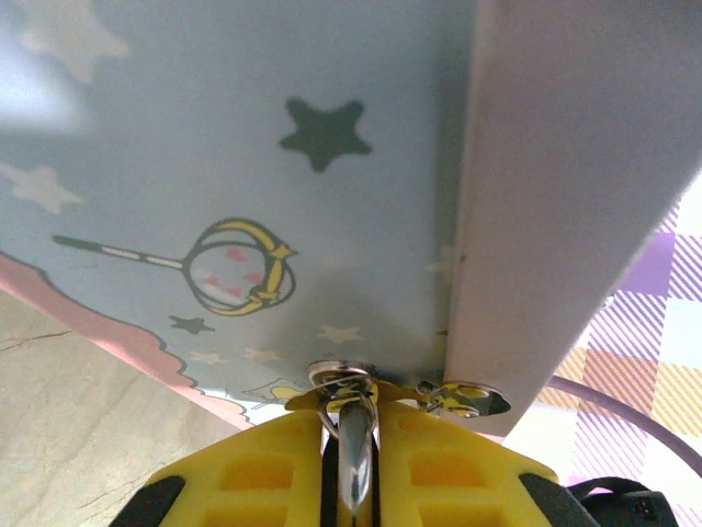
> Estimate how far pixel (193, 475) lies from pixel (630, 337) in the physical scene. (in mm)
673 millimeters
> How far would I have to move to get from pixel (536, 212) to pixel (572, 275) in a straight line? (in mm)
12 millimeters
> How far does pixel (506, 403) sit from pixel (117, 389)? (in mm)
97 millimeters
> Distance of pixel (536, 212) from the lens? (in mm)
45 millimeters
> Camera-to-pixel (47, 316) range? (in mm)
91 millimeters
